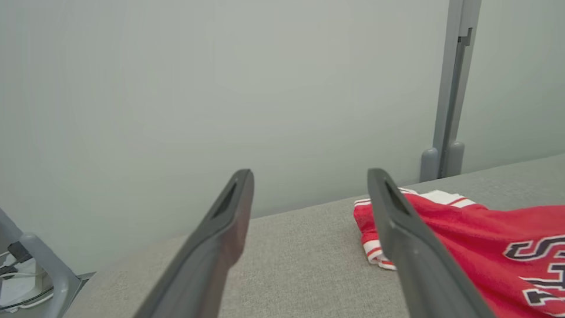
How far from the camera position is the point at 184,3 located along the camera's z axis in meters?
0.442

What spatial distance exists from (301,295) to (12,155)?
57.4 centimetres

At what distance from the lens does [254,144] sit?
586 mm

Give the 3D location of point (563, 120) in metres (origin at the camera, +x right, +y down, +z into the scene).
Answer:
(0.704, -0.094, 0.630)

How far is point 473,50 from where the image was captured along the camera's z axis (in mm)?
529

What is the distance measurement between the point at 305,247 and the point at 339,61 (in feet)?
1.110

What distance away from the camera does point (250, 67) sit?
50.5cm

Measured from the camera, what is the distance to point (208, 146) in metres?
0.576

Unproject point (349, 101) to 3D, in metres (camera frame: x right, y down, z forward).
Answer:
(0.132, -0.112, 0.556)

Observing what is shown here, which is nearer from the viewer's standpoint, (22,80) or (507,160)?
(22,80)

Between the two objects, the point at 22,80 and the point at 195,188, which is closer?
the point at 22,80

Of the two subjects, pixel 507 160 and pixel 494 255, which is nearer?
pixel 494 255

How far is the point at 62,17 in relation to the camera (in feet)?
1.427

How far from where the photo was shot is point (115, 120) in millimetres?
530

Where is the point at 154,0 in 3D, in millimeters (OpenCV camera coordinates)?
(-191, -237, 435)

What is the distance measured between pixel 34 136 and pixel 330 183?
55.9 cm

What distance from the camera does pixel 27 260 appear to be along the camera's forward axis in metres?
0.689

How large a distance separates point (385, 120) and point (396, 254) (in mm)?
556

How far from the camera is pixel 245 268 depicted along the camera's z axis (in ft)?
1.087

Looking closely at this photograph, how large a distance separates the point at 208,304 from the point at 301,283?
25.0 centimetres

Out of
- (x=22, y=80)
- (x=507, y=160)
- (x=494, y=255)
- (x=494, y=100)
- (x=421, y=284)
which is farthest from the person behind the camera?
(x=507, y=160)

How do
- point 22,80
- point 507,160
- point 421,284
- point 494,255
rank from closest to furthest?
point 421,284 < point 494,255 < point 22,80 < point 507,160

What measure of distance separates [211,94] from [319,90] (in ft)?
0.643
